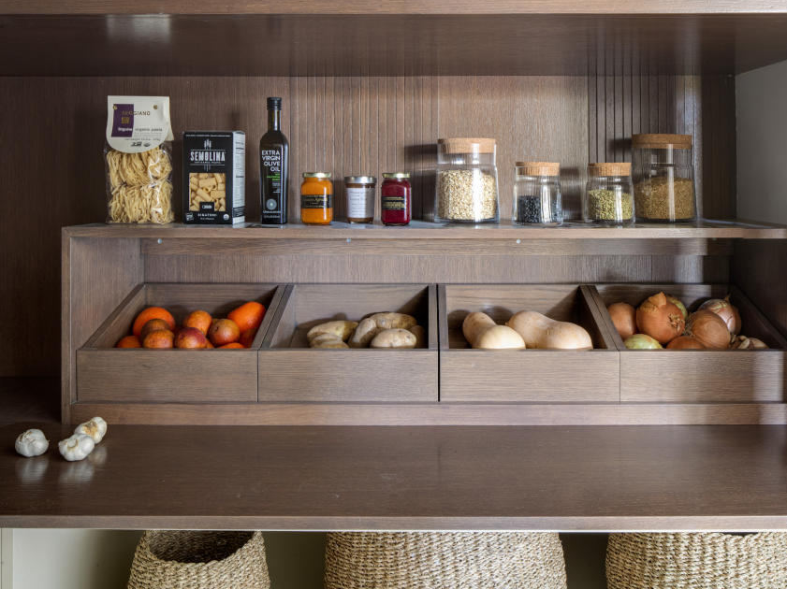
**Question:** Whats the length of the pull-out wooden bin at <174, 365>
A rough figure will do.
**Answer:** 0.4m

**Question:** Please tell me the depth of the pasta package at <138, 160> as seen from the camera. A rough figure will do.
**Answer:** 1.4m

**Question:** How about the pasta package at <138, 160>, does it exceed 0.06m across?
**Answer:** yes

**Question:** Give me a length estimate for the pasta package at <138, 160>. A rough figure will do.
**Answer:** 0.2m

